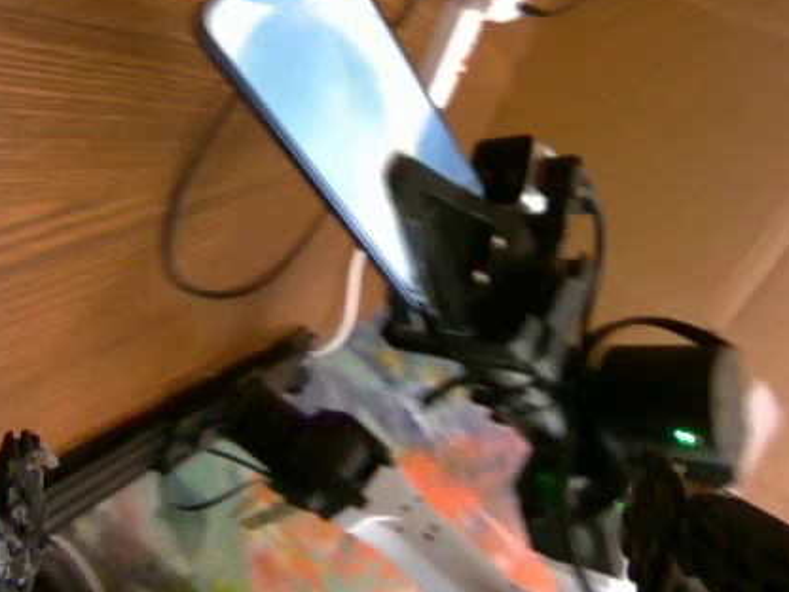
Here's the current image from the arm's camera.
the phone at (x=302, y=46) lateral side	left
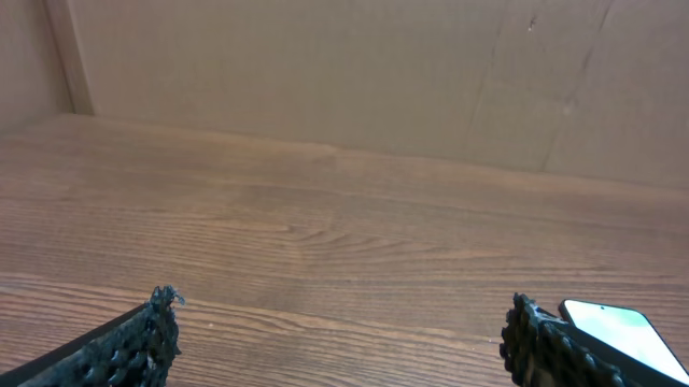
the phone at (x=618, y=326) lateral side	right
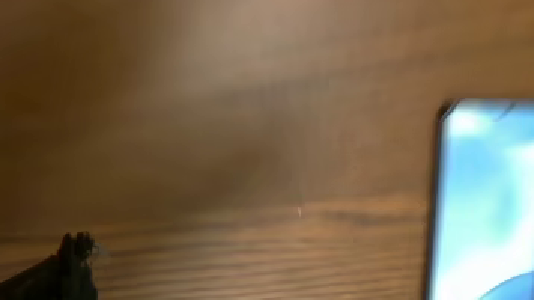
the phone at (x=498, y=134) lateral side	right
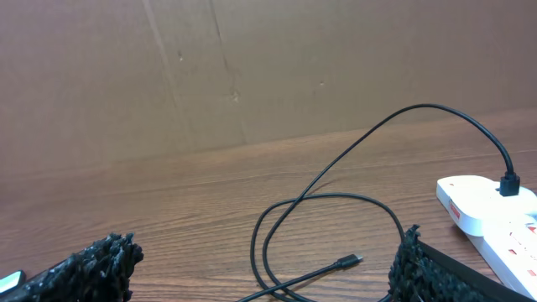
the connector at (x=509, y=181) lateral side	right
